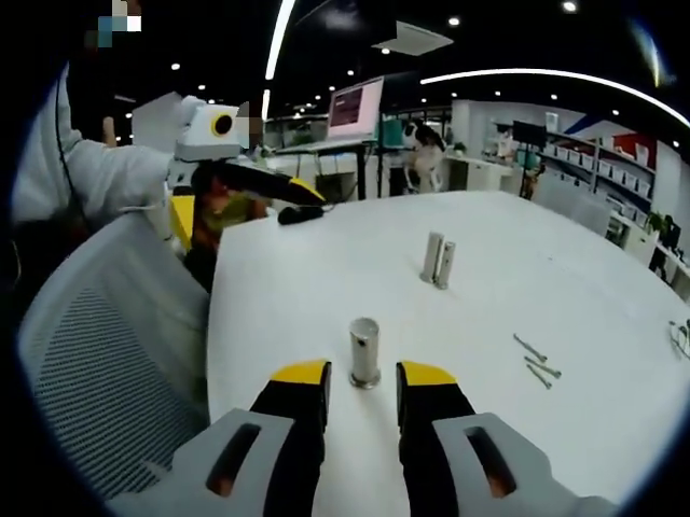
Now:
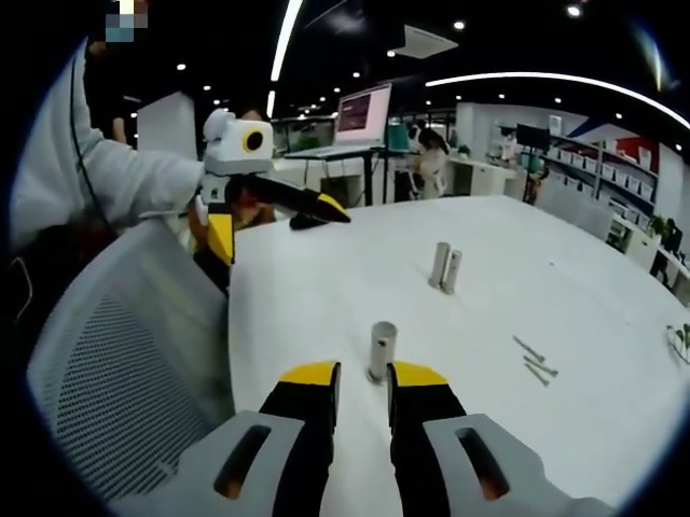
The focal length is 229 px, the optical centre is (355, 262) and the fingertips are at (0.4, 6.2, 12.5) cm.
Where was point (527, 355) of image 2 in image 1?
[528, 355]
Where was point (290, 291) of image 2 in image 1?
[274, 287]
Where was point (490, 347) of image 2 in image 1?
[487, 346]
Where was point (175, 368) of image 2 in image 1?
[159, 366]
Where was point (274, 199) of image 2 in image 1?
[244, 186]
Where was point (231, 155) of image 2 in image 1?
[199, 140]
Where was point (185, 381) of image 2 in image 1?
[171, 380]
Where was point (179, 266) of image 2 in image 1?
[157, 261]
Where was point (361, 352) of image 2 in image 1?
[344, 351]
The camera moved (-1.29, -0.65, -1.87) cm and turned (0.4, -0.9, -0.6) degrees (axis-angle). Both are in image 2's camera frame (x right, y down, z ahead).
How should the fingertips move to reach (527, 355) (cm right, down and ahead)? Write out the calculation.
Same point in image 1: (528, 355)
Lens distortion: too large to triangulate
Depth ≈ 18.9 cm
Right of the camera ≈ 19.5 cm
Down from the camera ≈ 10.6 cm
Offset = (right, down, depth) - fingertips = (19.5, 10.6, 18.9) - (0.4, 6.2, 12.5) = (19.1, 4.4, 6.4) cm
Is that point where the fingertips would close? no
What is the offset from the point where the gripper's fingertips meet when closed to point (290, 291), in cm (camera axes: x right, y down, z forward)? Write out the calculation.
Same point in image 1: (274, 287)
Lens distortion: too large to triangulate
Depth ≈ 31.3 cm
Right of the camera ≈ -9.2 cm
Down from the camera ≈ 4.1 cm
Offset = (right, down, depth) - fingertips = (-9.2, 4.1, 31.3) - (0.4, 6.2, 12.5) = (-9.6, -2.1, 18.8) cm
Is that point where the fingertips would close? no
